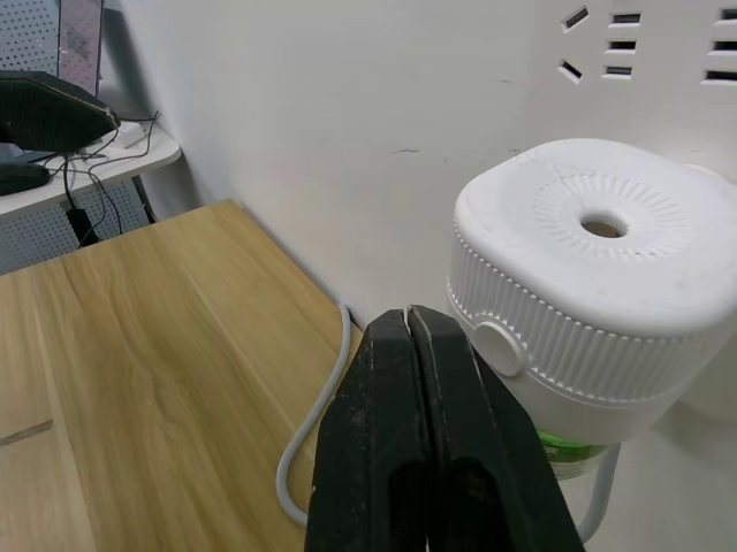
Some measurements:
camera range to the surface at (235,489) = 312 millimeters
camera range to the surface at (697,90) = 110 millimeters
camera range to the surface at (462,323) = 100 millimeters
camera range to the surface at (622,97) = 126 millimeters
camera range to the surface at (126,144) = 810 millimeters
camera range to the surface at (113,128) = 160 millimeters
